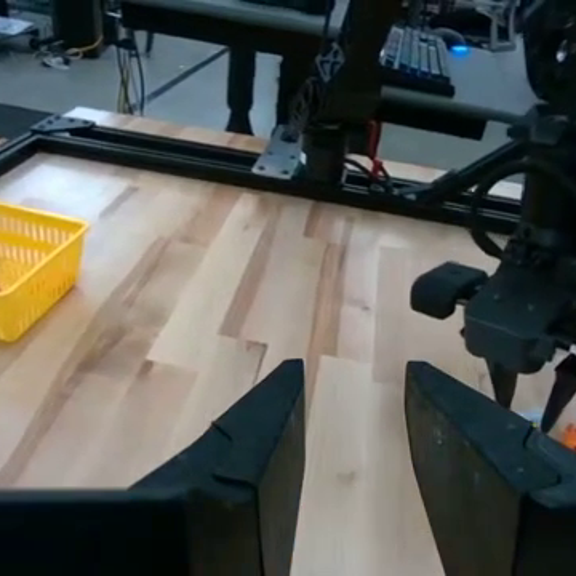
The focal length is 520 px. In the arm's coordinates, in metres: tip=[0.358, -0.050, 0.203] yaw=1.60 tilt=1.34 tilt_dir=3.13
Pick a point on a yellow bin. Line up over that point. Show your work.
Yellow bin: pixel (23, 240)
Going straight down, the gripper lands: below the image
Error right in the image ≈ -0.236 m
Error up in the image ≈ 0.320 m
Image right, in the arm's axes = (cos(yaw), sin(yaw)) = (cos(1.60), sin(1.60)) = (-0.029, 1.000)
Image up, in the arm's axes = (-sin(yaw), cos(yaw)) = (-1.000, -0.029)
Move = error right × image right + error up × image up = -0.236 × (-0.029, 1.000) + 0.320 × (-1.000, -0.029) = (-0.313, -0.245) m
New position = tip + move = (0.358, -0.050) + (-0.313, -0.245) = (0.045, -0.295) m
Length of the move = √((-0.313)² + (-0.245)²) = 0.397 m
Lined up before the move (within 0.02 m)? 0.397 ≥ 0.02, so no
